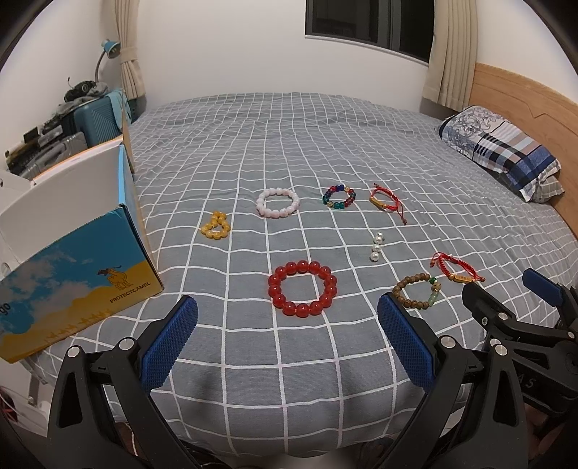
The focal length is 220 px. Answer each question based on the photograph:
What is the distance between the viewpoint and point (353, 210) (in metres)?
0.341

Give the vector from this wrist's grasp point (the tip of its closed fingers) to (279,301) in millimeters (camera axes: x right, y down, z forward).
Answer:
(-7, 29, 85)

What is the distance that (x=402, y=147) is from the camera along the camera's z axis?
2.223 ft

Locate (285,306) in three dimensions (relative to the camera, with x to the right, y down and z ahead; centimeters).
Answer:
(-0.1, 6.8, 21.1)

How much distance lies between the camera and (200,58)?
85.8 cm

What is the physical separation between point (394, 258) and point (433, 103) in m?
1.426

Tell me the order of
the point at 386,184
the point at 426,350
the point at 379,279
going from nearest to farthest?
the point at 426,350, the point at 379,279, the point at 386,184

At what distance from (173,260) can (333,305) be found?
0.627ft

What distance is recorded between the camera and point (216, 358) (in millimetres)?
163

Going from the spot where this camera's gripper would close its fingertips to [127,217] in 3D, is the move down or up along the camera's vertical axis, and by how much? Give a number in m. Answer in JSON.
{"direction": "up", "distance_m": 0.051}

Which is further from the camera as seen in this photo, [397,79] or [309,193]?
[397,79]

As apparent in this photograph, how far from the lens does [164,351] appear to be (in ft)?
0.231

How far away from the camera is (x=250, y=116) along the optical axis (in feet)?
2.784

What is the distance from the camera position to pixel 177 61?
0.840 m

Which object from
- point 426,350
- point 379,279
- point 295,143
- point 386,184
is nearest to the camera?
point 426,350

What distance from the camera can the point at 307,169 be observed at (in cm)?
44.7

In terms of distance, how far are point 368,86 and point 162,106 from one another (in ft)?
3.946

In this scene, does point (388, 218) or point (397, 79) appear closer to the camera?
point (388, 218)

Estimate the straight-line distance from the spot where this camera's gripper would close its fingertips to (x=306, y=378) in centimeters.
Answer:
8.7

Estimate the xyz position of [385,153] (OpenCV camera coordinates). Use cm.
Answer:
(30.4, -26.0, 60.9)

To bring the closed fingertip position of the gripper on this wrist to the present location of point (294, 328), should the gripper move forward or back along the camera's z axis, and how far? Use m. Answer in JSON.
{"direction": "forward", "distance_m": 0.063}

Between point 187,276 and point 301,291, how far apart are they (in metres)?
0.127

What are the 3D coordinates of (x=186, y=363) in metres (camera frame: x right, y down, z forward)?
(-0.088, 0.110, 0.156)

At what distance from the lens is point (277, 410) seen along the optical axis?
137 millimetres

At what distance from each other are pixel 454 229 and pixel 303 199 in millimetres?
284

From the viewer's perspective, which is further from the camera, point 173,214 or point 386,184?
point 386,184

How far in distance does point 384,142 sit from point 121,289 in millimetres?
846
